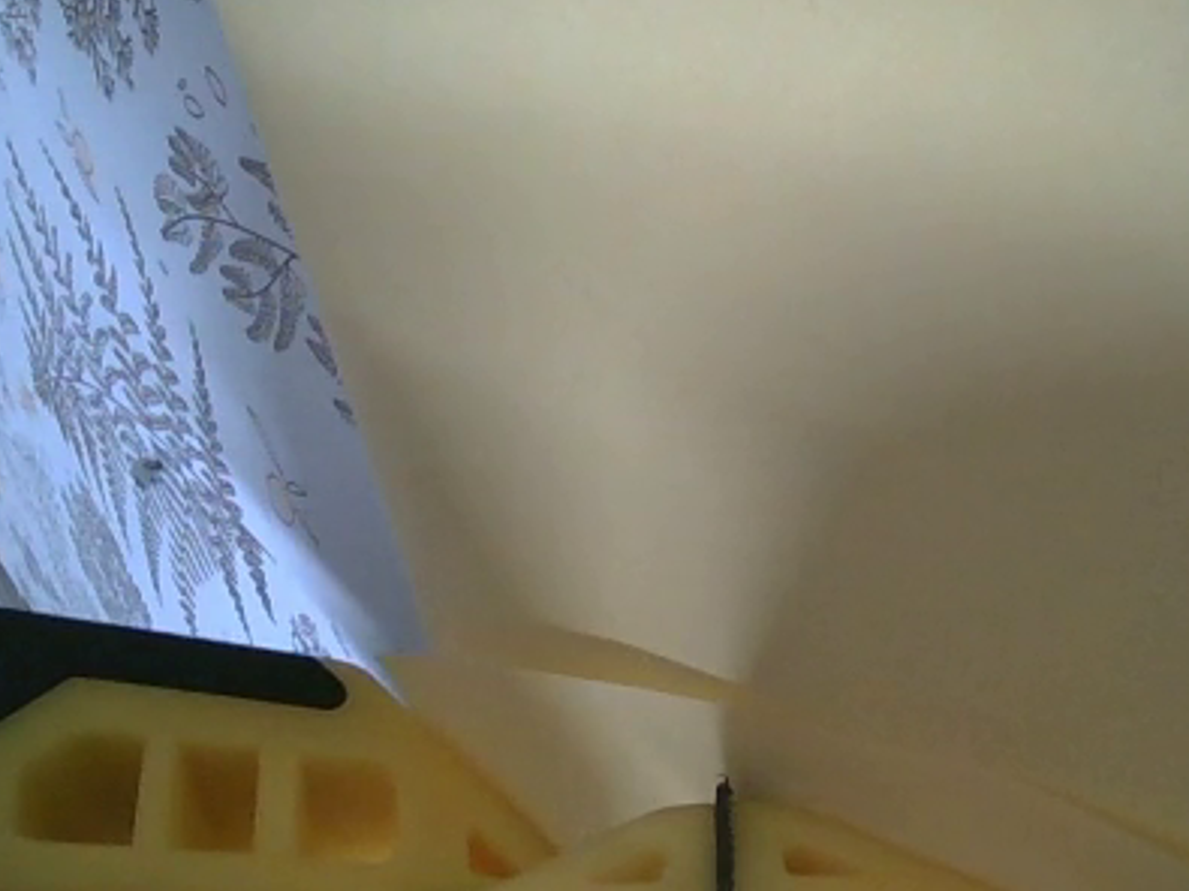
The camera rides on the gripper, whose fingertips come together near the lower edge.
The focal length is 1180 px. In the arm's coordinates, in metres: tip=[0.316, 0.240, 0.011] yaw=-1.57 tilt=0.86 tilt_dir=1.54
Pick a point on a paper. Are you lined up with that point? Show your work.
Paper: pixel (726, 67)
Spot straight below the gripper: (753, 845)
Gap right in the image ≈ 0.000 m
Gap up in the image ≈ 0.061 m
Image right, in the arm's axes = (cos(yaw), sin(yaw)) = (cos(-1.57), sin(-1.57)) = (0.001, -1.000)
Image up, in the arm's axes = (-sin(yaw), cos(yaw)) = (1.000, 0.001)
Move = gap right × image right + gap up × image up = 0.000 × (0.001, -1.000) + 0.061 × (1.000, 0.001) = (0.061, 0.000) m
New position = tip + move = (0.316, 0.240) + (0.061, 0.000) = (0.377, 0.240) m
Length of the move = √(0.061² + 0.000²) = 0.061 m
Lined up (within 0.02 m)? 0.061 ≥ 0.02, so no
